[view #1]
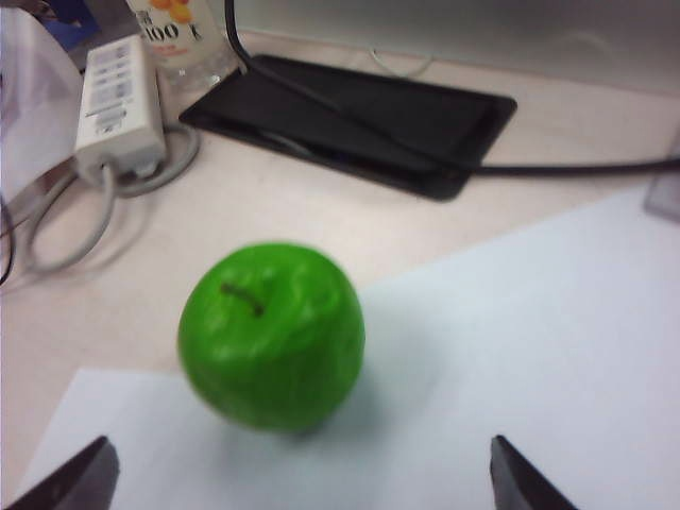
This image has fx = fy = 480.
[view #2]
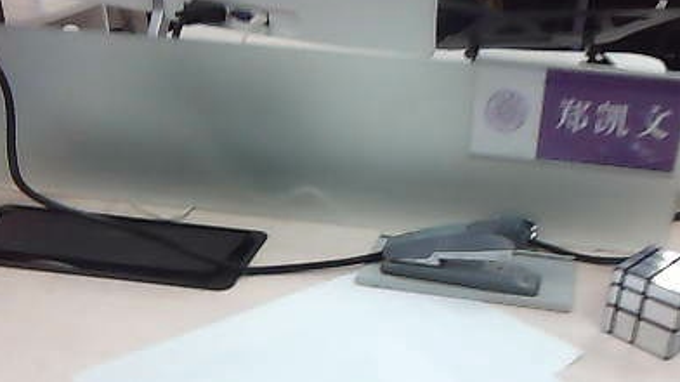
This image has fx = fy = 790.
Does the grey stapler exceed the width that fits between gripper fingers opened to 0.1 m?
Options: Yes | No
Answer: No
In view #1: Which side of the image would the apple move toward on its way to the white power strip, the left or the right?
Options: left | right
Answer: left
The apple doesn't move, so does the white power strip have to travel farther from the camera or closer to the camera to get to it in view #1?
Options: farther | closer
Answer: closer
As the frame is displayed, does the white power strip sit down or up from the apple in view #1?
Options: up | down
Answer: up
